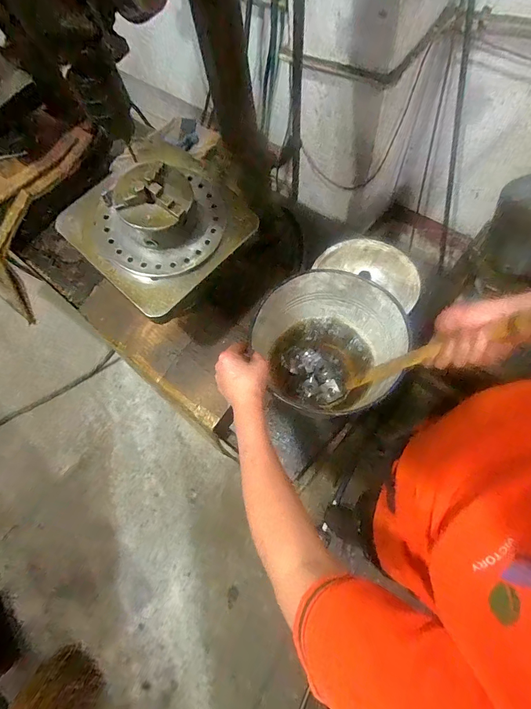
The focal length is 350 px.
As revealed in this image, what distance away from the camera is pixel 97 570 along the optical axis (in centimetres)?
130.8

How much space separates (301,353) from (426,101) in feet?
3.283

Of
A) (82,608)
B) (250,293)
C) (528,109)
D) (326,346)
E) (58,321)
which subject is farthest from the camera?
(58,321)

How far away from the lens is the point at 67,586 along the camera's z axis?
50.98 inches

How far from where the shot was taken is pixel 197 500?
133.9cm

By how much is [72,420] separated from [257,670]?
46.38 inches

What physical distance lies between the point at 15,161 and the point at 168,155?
2.297 ft

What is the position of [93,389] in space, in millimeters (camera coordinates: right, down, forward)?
(-768, 152, 1538)

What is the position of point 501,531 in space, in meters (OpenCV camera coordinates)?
(0.154, 0.115, 0.225)

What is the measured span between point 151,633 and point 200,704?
0.846ft

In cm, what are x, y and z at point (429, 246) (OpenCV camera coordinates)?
(74.6, -49.1, 157.4)

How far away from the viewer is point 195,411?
70.8 centimetres

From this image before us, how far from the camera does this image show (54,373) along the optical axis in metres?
1.648

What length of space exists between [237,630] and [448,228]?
1737mm

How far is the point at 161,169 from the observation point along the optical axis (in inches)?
21.46

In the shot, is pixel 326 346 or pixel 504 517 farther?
pixel 326 346

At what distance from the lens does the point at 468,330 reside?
41.1 cm

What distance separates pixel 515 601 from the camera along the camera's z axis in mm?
188

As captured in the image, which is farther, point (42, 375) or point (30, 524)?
point (42, 375)

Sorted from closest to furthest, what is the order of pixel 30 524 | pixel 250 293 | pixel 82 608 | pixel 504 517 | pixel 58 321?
pixel 504 517, pixel 250 293, pixel 82 608, pixel 30 524, pixel 58 321

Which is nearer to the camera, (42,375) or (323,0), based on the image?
(323,0)

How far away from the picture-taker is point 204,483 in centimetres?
136.3

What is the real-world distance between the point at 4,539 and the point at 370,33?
6.901 feet
